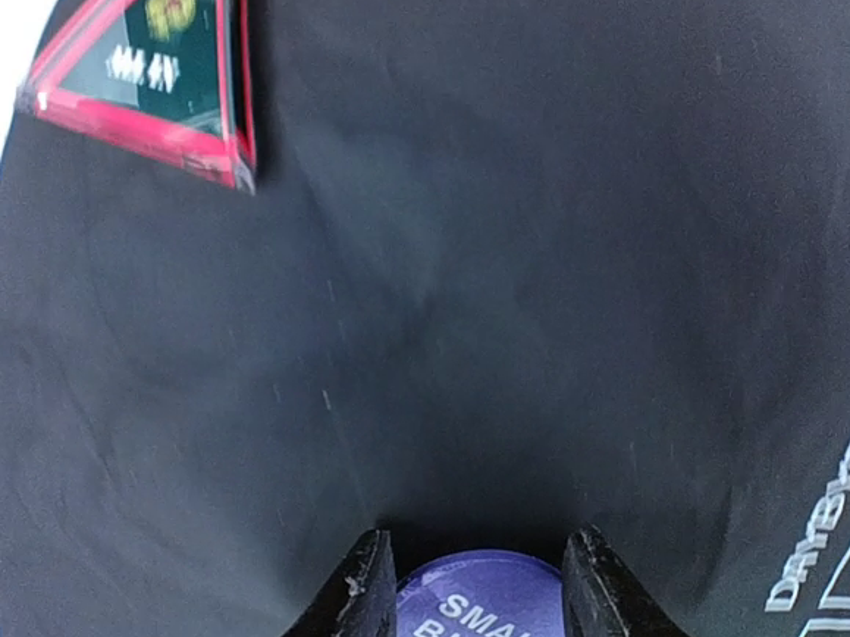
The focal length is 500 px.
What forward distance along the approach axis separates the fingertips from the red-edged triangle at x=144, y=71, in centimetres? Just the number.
2.7

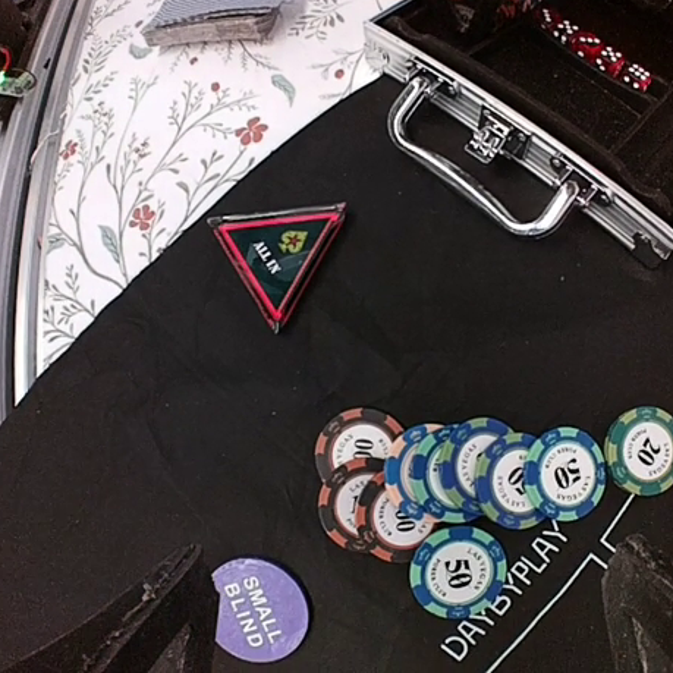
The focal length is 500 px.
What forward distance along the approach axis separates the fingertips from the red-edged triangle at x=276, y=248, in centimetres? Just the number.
15.8

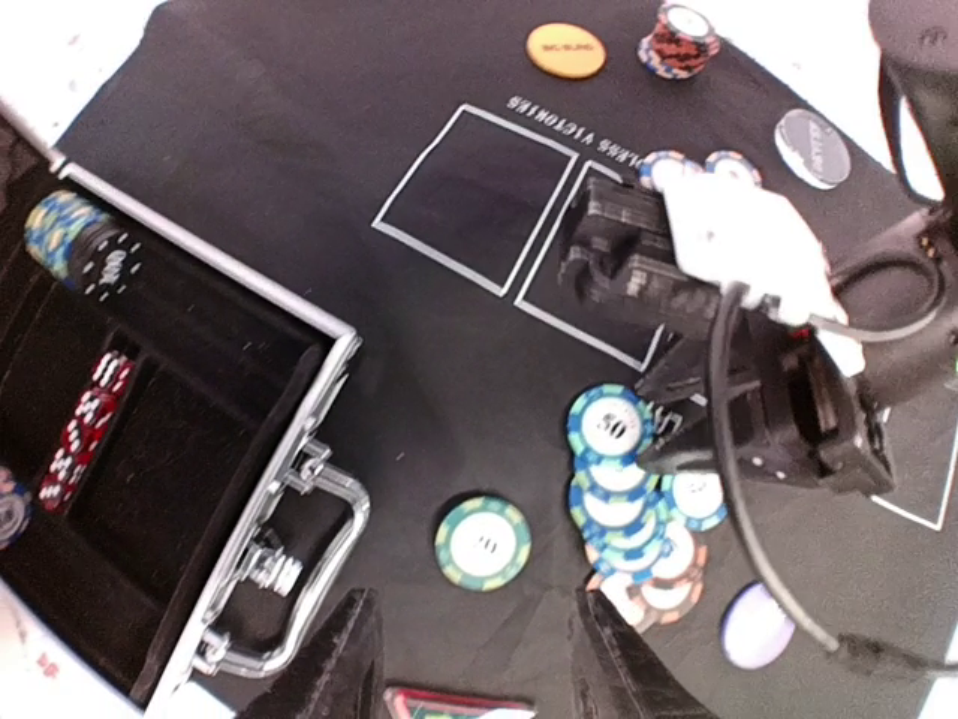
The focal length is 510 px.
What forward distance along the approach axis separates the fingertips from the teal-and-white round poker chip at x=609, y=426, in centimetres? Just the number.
12.5

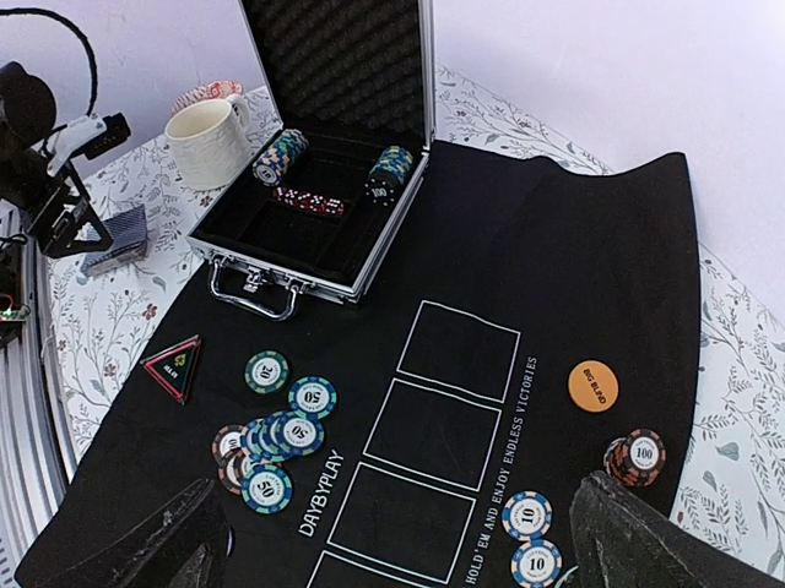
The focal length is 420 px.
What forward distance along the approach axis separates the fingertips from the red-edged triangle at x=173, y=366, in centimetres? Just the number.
22.9

